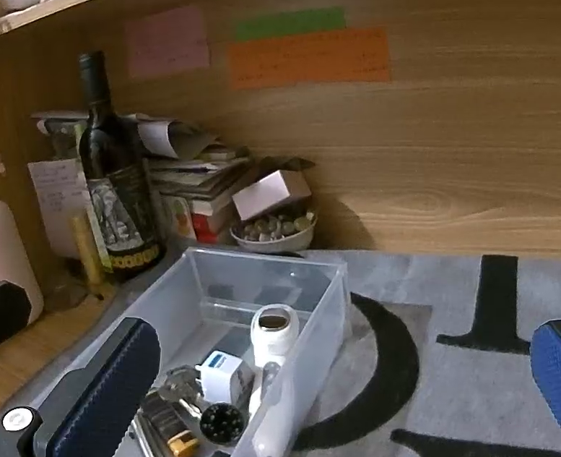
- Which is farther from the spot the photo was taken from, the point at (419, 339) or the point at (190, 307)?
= point at (190, 307)
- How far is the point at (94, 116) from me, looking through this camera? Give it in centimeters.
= 45
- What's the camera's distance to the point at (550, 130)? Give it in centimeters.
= 42
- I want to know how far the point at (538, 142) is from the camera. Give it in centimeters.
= 43
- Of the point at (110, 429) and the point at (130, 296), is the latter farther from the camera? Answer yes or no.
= Yes
